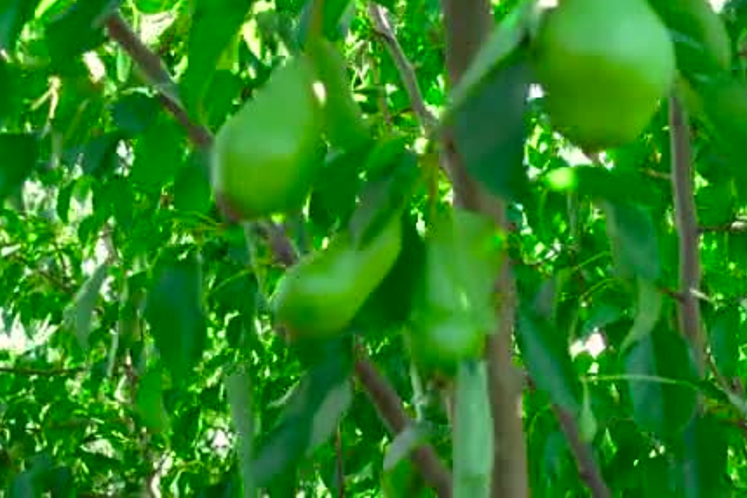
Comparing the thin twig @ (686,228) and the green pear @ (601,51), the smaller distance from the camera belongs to the green pear.
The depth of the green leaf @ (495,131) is 0.882 meters.
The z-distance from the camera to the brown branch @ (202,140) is 1.432 meters.
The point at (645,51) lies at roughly 0.824 meters from the camera.
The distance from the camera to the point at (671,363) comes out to 1.359 meters.
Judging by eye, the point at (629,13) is 0.832 meters from the camera.
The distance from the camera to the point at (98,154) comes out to 1.620 meters.
